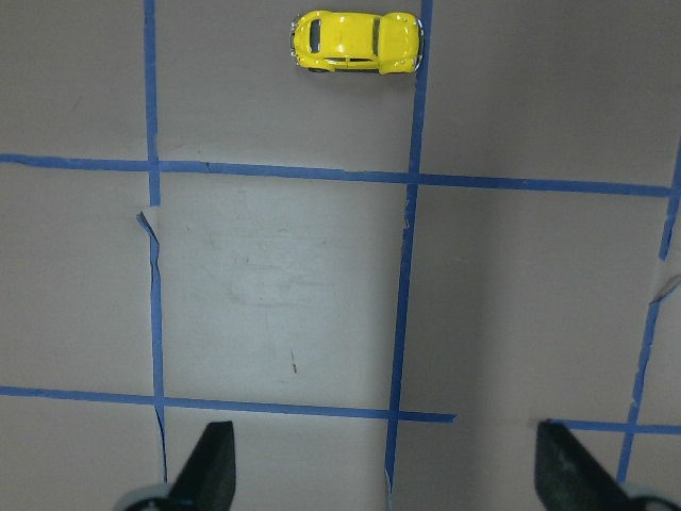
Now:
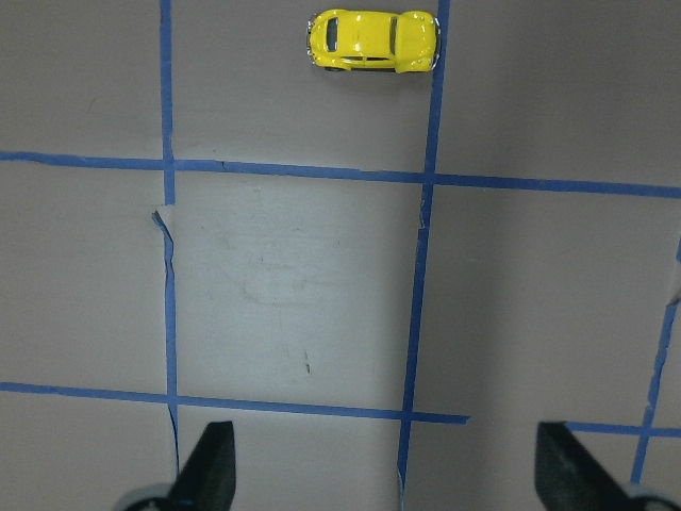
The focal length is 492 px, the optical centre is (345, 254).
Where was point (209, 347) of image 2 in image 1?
[195, 348]
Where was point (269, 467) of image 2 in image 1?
[257, 468]
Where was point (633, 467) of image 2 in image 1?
[619, 465]
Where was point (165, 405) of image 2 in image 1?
[152, 406]
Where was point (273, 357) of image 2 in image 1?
[260, 357]
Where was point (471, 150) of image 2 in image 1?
[455, 150]
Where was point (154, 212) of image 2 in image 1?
[139, 213]
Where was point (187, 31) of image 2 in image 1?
[171, 32]
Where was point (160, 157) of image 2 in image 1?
[144, 158]
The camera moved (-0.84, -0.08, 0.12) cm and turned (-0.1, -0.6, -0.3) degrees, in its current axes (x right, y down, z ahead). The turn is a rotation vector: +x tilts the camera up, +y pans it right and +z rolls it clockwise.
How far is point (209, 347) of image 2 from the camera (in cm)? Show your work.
In image 1: (195, 348)
Lens distortion: small
Corrected for the turn = (195, 348) rotated by (0.1, 0.6, 0.3) degrees = (200, 346)
Disparity in x = 200 - 209 = -9 px, too small to triangulate
Depth by eye ≈ 49.6 cm
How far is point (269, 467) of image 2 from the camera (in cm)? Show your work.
In image 1: (257, 468)
Lens distortion: small
Corrected for the turn = (257, 468) rotated by (0.1, 0.6, 0.3) degrees = (261, 466)
Disparity in x = 261 - 269 = -8 px, too small to triangulate
Depth by eye ≈ 52.2 cm
